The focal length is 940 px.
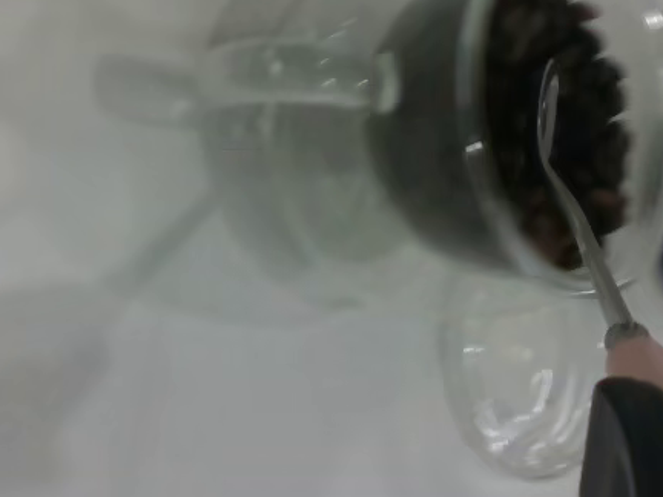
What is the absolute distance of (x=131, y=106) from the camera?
236 millimetres

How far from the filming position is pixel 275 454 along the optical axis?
260 millimetres

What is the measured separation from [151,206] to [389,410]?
0.102 m

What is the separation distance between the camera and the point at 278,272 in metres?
0.264

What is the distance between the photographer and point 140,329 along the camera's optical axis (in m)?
0.234

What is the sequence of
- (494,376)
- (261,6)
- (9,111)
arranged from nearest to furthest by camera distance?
(9,111) → (261,6) → (494,376)

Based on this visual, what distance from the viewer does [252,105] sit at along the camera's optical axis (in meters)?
0.260

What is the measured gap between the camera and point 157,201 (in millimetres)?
239

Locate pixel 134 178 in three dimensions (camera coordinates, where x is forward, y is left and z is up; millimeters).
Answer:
(235, 49, 18)

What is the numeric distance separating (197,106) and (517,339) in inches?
5.90

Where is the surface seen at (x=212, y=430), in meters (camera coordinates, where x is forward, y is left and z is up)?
(0.247, 0.031, -0.048)

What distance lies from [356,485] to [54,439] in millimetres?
98

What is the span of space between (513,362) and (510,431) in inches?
0.94

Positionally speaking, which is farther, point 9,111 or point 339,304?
point 339,304

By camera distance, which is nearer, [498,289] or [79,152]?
[79,152]

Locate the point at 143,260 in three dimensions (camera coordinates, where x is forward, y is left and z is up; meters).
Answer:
(0.235, 0.047, -0.003)

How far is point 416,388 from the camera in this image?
0.298m

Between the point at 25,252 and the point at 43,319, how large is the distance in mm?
16

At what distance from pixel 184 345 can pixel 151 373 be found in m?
0.012

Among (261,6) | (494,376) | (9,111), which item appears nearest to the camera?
(9,111)

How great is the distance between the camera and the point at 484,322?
321mm

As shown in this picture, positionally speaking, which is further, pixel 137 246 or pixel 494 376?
pixel 494 376

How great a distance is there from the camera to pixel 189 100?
0.811 ft
